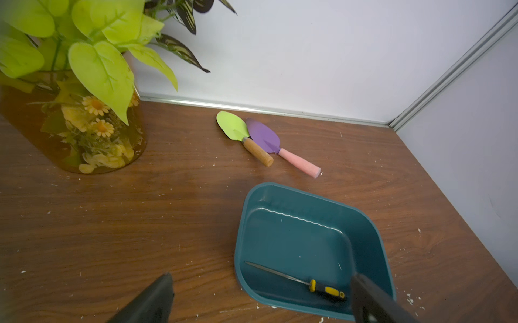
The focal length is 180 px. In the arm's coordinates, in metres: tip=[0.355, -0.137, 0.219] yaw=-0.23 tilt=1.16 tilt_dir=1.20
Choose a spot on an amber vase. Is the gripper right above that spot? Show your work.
Amber vase: at (76, 130)
Spot straight below the gripper: (214, 309)
Error right in the picture ≈ -0.209 m
Error up in the picture ≈ 0.168 m
Picture right, in the arm's axes = (cos(yaw), sin(yaw)) = (cos(-0.23), sin(-0.23)) = (0.974, -0.228)
Picture up, in the arm's axes = (-sin(yaw), cos(yaw)) = (0.228, 0.974)
Move = error right × picture right + error up × picture up = -0.209 × (0.974, -0.228) + 0.168 × (0.228, 0.974) = (-0.165, 0.211) m
Target = tip + move = (0.355, -0.137) + (-0.165, 0.211) = (0.190, 0.074) m
Length of the move = √((-0.165)² + 0.211²) = 0.268 m
Lined up (within 0.02 m)? 0.268 ≥ 0.02, so no
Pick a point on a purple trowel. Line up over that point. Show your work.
Purple trowel: at (263, 135)
Spot straight below the gripper: (214, 309)
Error right in the picture ≈ 0.070 m
Error up in the picture ≈ 0.334 m
Picture right, in the arm's axes = (cos(yaw), sin(yaw)) = (cos(-0.23), sin(-0.23)) = (0.974, -0.228)
Picture up, in the arm's axes = (-sin(yaw), cos(yaw)) = (0.228, 0.974)
Move = error right × picture right + error up × picture up = 0.070 × (0.974, -0.228) + 0.334 × (0.228, 0.974) = (0.144, 0.309) m
Target = tip + move = (0.355, -0.137) + (0.144, 0.309) = (0.499, 0.172) m
Length of the move = √(0.144² + 0.309²) = 0.341 m
Lined up before the move (within 0.02 m)? 0.341 ≥ 0.02, so no
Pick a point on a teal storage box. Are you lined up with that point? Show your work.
Teal storage box: at (303, 234)
Spot straight below the gripper: (214, 309)
Error right in the picture ≈ 0.147 m
Error up in the picture ≈ 0.109 m
Picture right, in the arm's axes = (cos(yaw), sin(yaw)) = (cos(-0.23), sin(-0.23)) = (0.974, -0.228)
Picture up, in the arm's axes = (-sin(yaw), cos(yaw)) = (0.228, 0.974)
Move = error right × picture right + error up × picture up = 0.147 × (0.974, -0.228) + 0.109 × (0.228, 0.974) = (0.168, 0.073) m
Target = tip + move = (0.355, -0.137) + (0.168, 0.073) = (0.523, -0.064) m
Length of the move = √(0.168² + 0.073²) = 0.183 m
Lined up (within 0.02 m)? 0.183 ≥ 0.02, so no
